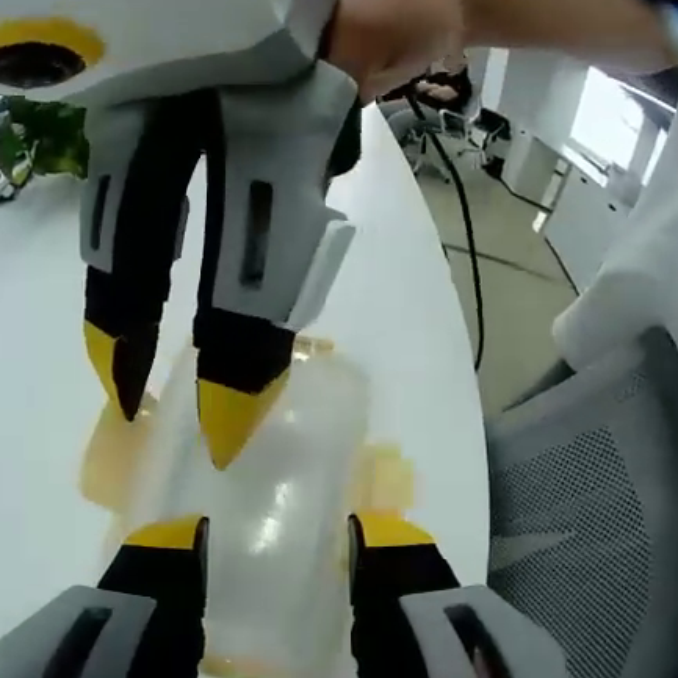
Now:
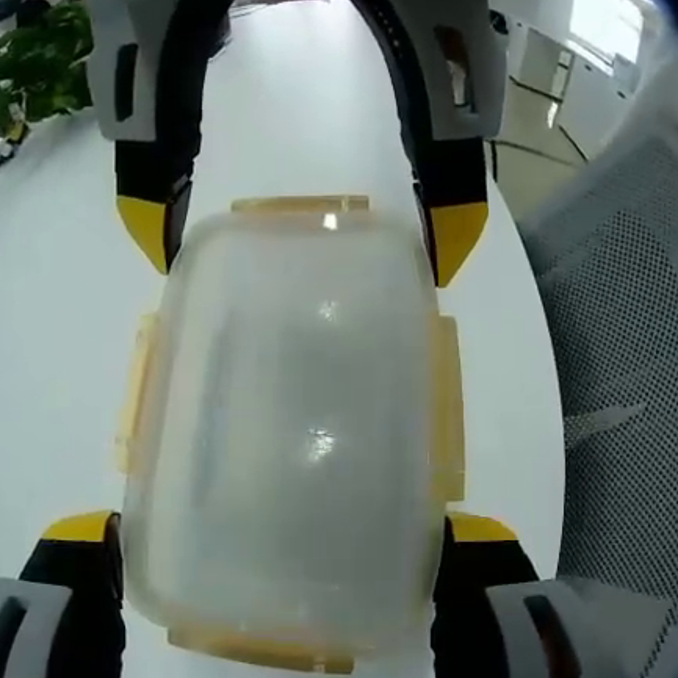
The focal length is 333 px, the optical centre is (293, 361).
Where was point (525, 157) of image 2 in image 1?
[504, 273]
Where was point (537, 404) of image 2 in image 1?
hidden
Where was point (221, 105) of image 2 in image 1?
hidden
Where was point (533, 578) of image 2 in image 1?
on the gripper
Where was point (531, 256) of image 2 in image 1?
[492, 458]
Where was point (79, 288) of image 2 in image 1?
[49, 423]
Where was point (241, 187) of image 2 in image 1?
hidden
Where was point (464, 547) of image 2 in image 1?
on the gripper
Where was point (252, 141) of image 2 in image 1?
hidden
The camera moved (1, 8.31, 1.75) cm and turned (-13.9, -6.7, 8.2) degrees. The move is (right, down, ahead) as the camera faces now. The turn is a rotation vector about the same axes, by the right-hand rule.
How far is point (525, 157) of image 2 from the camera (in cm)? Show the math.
Match in image 1: (504, 273)
Lens distortion: too large to triangulate
Estimated depth ≈ 125.0 cm
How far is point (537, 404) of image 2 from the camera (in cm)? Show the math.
Match in image 1: hidden, so can't triangulate
Estimated depth ≈ 15.9 cm
